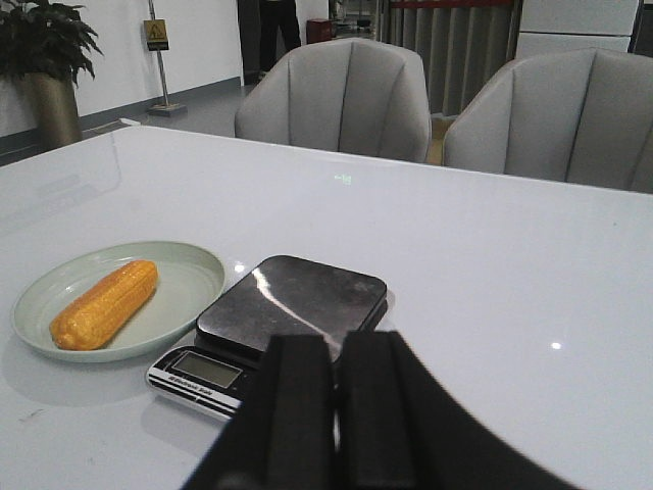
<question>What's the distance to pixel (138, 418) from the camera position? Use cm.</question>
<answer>It's roughly 39.0 cm from the lens.</answer>
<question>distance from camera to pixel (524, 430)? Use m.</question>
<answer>I'd say 0.375 m.</answer>
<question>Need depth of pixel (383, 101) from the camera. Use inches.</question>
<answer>46.5 in or so.</answer>
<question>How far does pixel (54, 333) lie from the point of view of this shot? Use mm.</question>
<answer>Somewhere near 428 mm.</answer>
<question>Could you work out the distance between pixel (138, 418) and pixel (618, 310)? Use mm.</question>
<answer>That's roughly 455 mm.</answer>
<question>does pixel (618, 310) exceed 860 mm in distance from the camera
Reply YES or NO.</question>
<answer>NO</answer>
